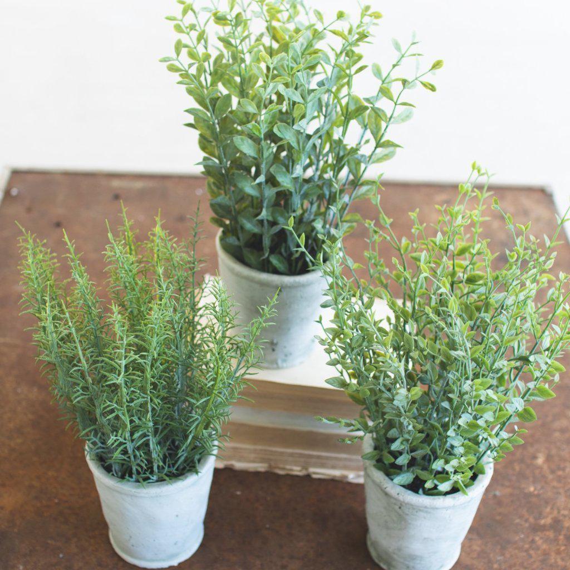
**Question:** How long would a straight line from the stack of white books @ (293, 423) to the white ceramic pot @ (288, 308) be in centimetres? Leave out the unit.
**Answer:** 11.7

